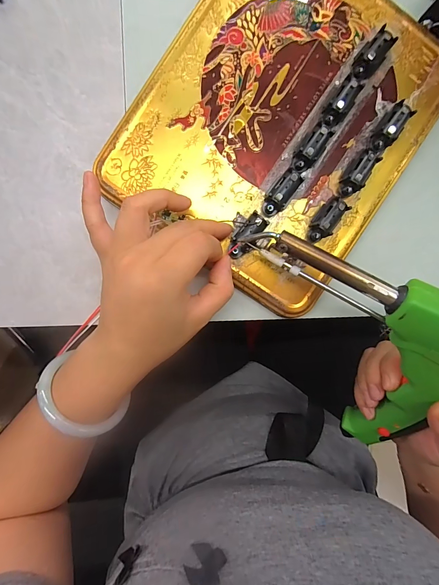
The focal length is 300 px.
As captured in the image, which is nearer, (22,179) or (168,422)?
(22,179)

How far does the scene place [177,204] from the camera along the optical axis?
0.194m

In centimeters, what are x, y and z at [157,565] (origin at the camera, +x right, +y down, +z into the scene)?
(-3.7, 16.4, 18.1)

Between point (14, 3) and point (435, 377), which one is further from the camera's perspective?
point (14, 3)

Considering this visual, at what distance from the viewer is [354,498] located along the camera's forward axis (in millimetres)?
229

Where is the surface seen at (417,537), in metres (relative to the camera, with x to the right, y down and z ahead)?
(0.135, 0.167, 0.206)

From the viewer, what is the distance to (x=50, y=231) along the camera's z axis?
0.750ft

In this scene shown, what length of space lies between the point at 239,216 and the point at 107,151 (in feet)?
0.345

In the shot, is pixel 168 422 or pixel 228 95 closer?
pixel 228 95

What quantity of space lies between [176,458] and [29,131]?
33.5 cm

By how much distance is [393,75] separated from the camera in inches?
9.02

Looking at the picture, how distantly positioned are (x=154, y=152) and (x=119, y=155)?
0.080 feet

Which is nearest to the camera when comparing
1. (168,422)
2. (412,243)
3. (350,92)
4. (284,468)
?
(350,92)

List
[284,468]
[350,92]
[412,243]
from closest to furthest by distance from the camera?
1. [350,92]
2. [412,243]
3. [284,468]

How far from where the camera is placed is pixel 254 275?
22.8 centimetres

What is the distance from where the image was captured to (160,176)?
0.720 feet

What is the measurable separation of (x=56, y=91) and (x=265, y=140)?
15.9cm

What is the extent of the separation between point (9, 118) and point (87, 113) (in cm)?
5.7

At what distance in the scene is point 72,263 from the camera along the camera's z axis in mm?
232

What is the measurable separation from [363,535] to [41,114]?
0.372 meters

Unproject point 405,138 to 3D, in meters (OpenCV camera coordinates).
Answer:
(0.143, -0.118, 0.232)

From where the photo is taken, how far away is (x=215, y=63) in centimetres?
21.7

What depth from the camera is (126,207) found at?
0.568 ft
